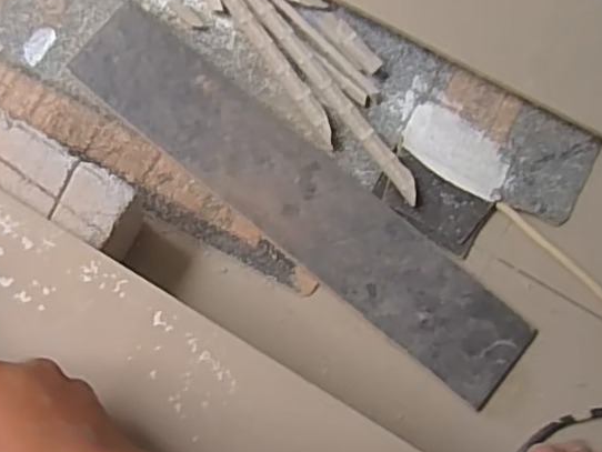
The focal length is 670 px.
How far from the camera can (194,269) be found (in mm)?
495

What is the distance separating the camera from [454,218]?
50.9 centimetres

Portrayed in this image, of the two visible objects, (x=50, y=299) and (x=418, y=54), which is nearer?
(x=50, y=299)

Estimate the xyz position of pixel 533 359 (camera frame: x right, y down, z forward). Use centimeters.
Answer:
(17.4, 10.0, 50.2)

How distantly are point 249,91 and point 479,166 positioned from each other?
18.5cm

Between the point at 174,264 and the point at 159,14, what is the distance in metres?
0.194

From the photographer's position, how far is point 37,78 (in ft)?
1.658

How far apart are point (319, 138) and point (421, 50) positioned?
0.107 m

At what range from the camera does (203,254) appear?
496 mm

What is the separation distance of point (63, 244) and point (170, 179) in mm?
112

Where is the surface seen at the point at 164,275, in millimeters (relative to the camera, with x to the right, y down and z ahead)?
(-101, 37, 492)

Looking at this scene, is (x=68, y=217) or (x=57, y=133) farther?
(x=57, y=133)

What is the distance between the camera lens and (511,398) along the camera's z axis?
498mm

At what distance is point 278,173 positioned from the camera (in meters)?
0.501

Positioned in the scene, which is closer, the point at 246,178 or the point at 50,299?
the point at 50,299

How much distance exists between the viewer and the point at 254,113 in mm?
504

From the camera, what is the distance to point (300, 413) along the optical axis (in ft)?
1.335

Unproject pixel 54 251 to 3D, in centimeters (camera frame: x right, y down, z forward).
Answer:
(-15.3, 1.6, 41.0)

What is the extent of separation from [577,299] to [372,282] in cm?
16.0

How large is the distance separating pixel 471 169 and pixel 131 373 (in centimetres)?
29.0

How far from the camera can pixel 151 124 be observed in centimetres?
49.7
